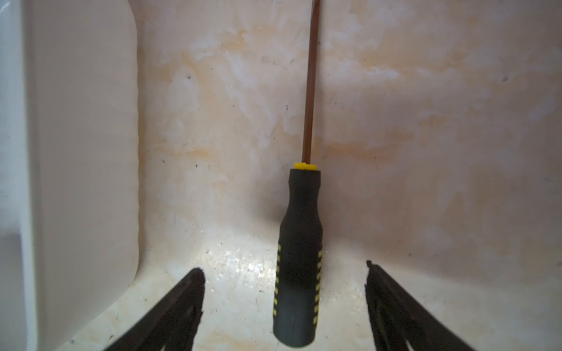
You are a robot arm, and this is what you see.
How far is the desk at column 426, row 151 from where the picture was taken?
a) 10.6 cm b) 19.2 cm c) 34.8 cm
a

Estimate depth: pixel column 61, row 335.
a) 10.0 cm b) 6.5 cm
a

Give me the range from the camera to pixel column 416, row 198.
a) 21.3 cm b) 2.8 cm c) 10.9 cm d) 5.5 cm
c

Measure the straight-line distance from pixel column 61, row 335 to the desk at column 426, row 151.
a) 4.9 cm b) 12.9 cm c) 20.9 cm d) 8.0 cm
c

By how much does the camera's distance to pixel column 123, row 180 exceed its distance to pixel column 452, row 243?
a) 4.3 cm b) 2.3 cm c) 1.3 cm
b

